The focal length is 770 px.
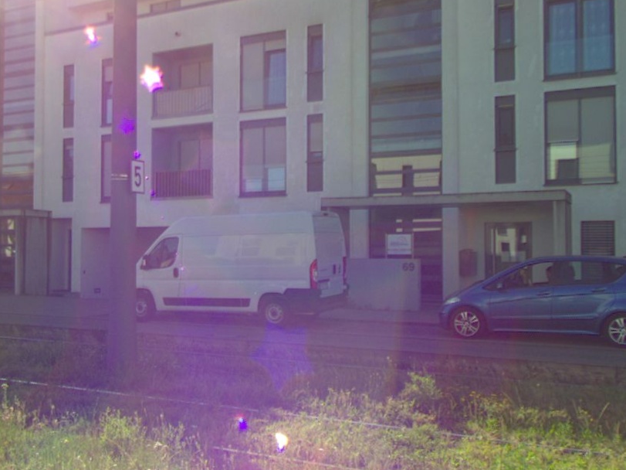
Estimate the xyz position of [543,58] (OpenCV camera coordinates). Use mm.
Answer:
(6115, -4697, 22618)

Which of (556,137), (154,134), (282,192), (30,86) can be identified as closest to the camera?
(556,137)

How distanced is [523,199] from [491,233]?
197 inches

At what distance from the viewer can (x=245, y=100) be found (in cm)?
2578

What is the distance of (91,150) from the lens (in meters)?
28.0

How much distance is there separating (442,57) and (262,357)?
14305 mm

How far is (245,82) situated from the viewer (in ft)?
84.7

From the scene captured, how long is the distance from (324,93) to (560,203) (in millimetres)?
8402

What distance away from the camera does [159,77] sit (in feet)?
90.5

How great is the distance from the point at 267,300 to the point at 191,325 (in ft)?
7.04

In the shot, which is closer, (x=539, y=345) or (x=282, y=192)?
(x=539, y=345)

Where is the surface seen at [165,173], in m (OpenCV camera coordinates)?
(-5.43, -2.19, 27.89)

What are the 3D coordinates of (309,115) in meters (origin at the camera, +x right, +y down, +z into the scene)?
(-0.19, -3.69, 24.86)

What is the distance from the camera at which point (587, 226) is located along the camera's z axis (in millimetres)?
22120

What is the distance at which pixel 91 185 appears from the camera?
27.9 metres

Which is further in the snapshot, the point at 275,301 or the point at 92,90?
the point at 92,90

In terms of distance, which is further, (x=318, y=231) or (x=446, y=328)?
(x=318, y=231)

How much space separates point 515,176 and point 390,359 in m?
12.6

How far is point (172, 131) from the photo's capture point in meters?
26.8

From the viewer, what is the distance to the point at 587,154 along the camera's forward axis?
22228mm

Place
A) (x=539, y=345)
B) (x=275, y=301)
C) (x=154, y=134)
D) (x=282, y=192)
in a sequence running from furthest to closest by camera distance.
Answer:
(x=154, y=134) → (x=282, y=192) → (x=275, y=301) → (x=539, y=345)

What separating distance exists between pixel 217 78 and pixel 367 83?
5172mm

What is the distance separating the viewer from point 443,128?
23.3 m
